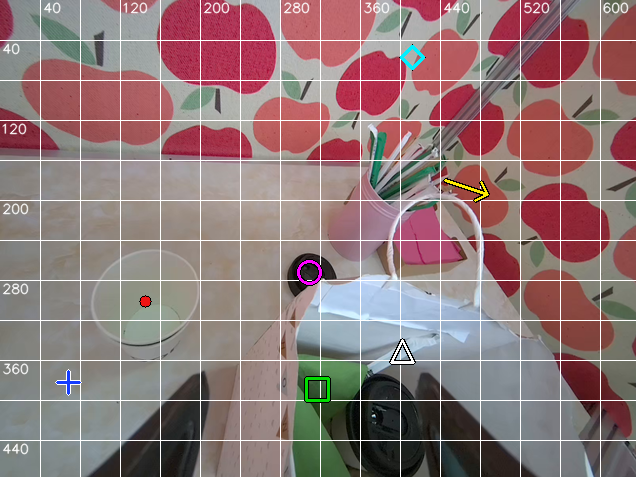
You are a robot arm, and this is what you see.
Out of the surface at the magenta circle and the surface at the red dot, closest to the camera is the surface at the red dot.
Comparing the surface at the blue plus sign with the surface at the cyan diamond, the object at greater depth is the surface at the cyan diamond.
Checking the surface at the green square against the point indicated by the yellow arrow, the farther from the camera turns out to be the point indicated by the yellow arrow.
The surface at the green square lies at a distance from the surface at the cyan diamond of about 615 millimeters.
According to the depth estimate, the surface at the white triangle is 277 millimeters from the camera.
